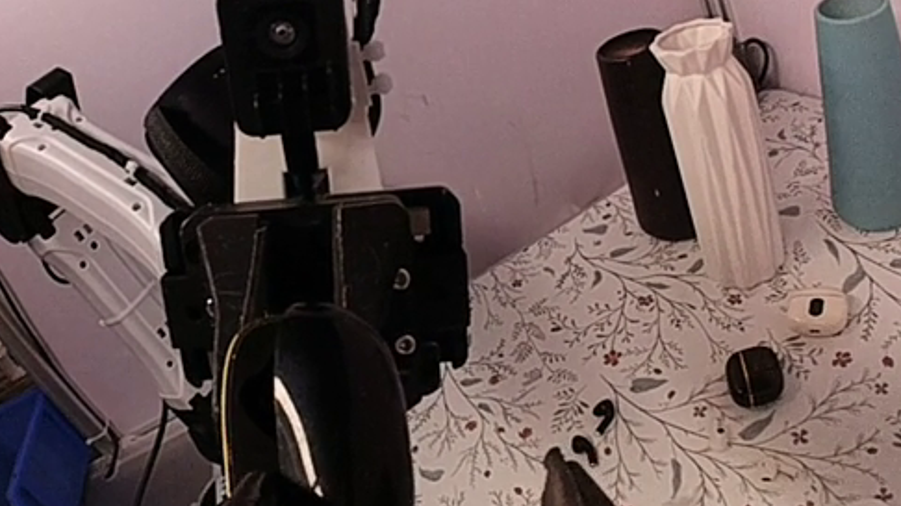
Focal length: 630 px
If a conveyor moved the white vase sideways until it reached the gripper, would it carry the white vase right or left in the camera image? left
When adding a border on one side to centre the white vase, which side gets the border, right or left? right
